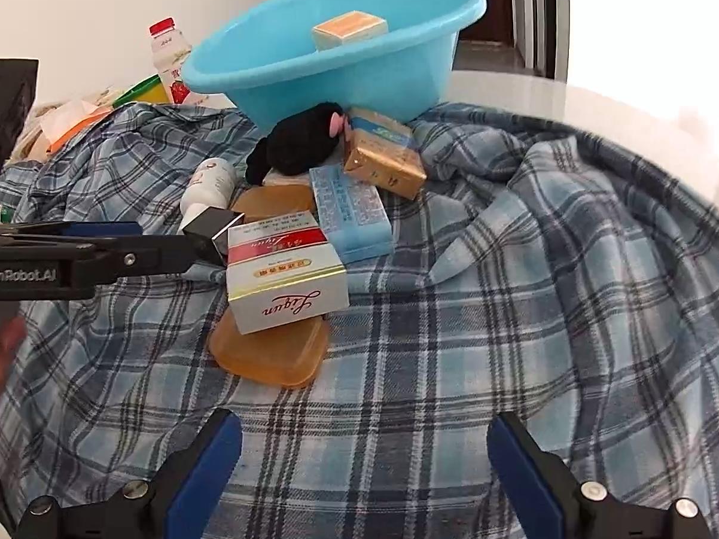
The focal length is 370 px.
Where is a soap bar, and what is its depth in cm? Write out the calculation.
Location: (351, 212)
Opposite edges: (318, 218), (382, 204)
Size in the image = √((382 - 318)² + (218 - 204)²) = 66 px
Actual size ≈ 4.1 cm
Distance from the camera = focal length × actual size / size in the image = 370 × 4.1 / 66 = 23.0 cm
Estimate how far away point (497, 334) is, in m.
0.18
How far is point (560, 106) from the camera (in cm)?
34.3
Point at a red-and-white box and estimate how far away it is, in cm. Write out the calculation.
Location: (285, 272)
Opposite edges: (226, 283), (337, 255)
Size in the image = √((337 - 226)² + (283 - 255)²) = 114 px
Actual size ≈ 5.4 cm
Distance from the camera = focal length × actual size / size in the image = 370 × 5.4 / 114 = 17.5 cm
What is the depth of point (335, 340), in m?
0.19
